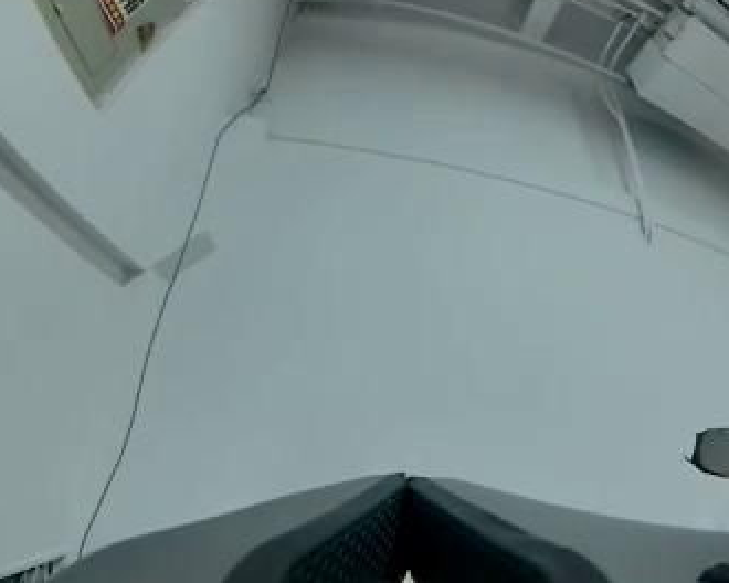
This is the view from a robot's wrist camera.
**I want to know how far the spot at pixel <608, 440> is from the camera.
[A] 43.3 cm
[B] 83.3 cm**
[B] 83.3 cm

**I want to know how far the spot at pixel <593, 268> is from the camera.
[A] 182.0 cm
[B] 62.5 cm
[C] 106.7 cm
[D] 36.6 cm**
[C] 106.7 cm

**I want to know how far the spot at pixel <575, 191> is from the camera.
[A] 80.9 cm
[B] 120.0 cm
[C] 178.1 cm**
[B] 120.0 cm

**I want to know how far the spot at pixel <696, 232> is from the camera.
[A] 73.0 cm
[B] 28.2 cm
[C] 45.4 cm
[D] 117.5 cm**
[D] 117.5 cm

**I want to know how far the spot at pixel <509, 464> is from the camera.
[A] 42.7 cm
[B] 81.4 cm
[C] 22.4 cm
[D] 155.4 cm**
[B] 81.4 cm

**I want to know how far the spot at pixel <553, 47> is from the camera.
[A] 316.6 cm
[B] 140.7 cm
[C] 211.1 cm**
[B] 140.7 cm

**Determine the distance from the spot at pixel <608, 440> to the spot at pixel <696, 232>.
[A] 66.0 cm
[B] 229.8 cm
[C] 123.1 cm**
[C] 123.1 cm

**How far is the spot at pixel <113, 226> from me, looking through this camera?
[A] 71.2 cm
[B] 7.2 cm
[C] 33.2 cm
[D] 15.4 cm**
[A] 71.2 cm

